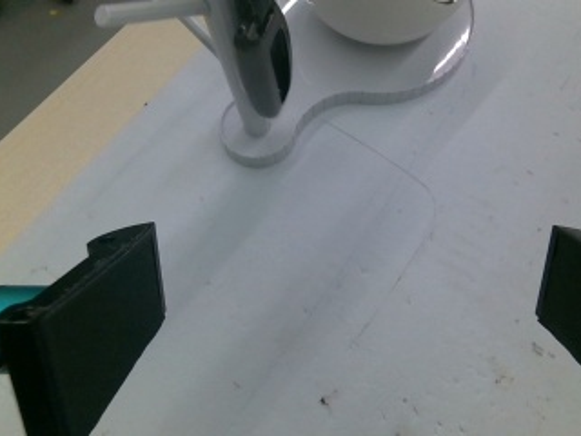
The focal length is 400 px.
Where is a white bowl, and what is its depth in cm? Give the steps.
Position in the image: (378, 22)
Opposite edges: (325, 22), (440, 22)
Apparent size = 440 - 325 = 115 px
True size ≈ 8.1 cm
Depth = focal length × true size / apparent size = 400 × 8.1 / 115 = 28.2 cm
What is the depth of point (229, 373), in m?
0.255
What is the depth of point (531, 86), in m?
0.319
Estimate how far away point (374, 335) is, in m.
0.262
